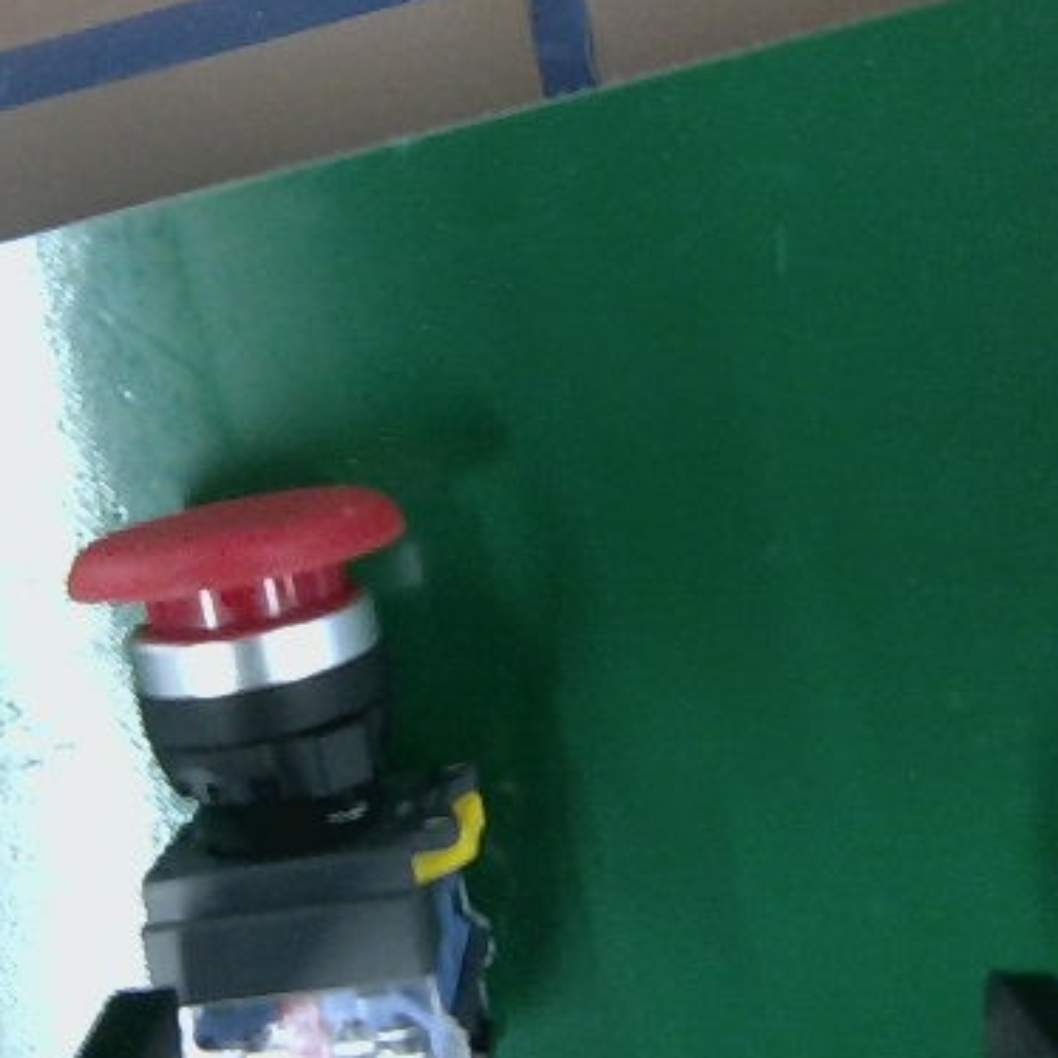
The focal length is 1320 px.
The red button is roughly 16 mm across.
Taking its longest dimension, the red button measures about 38 mm.
